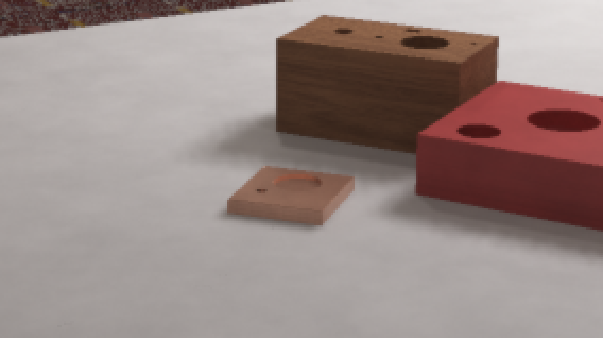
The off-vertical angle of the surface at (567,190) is 0 deg.
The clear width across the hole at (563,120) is 2.0 inches.
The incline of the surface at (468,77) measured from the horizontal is 90 deg.
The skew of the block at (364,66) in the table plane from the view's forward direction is 64 deg.
